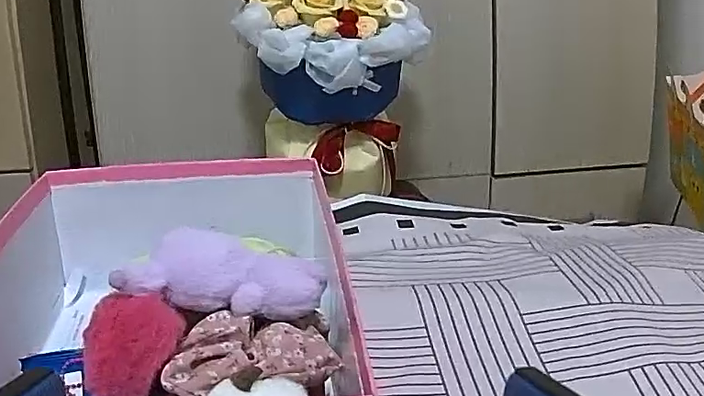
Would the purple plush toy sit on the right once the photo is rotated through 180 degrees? yes
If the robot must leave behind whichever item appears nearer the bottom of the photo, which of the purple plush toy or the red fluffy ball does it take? the purple plush toy
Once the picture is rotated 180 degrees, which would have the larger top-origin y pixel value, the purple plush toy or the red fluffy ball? the purple plush toy
